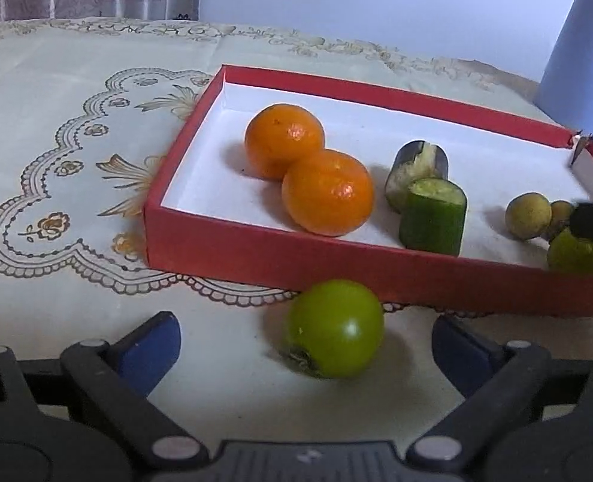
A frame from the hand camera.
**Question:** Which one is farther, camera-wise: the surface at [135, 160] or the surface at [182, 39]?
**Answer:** The surface at [182, 39]

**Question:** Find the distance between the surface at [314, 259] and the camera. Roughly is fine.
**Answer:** 178 mm

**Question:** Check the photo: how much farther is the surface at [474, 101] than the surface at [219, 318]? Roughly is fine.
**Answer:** 302 mm

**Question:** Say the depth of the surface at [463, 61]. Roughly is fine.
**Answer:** 627 mm

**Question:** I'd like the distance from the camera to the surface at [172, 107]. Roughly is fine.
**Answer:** 324 mm

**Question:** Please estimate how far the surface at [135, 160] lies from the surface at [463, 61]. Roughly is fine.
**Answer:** 566 mm

